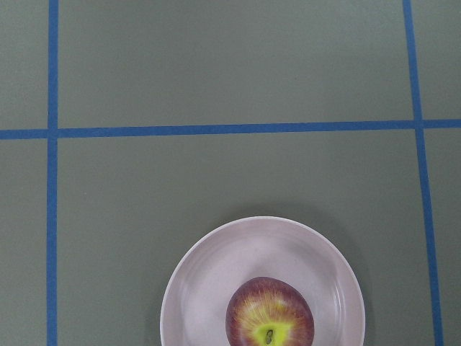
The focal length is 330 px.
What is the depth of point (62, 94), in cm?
35.5
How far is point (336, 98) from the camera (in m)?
0.377
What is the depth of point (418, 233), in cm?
36.9
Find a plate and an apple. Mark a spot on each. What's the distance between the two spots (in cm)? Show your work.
Plate: pixel (272, 246), depth ≈ 35.1 cm
Apple: pixel (268, 313), depth ≈ 27.8 cm
Difference in the image plane ≈ 4.1 cm
Depth difference = 35.1 − 27.8 = 7.3 cm
Distance = √(difference in the image plane² + depth difference²) = √(4.1² + 7.3²) = 8.4 cm
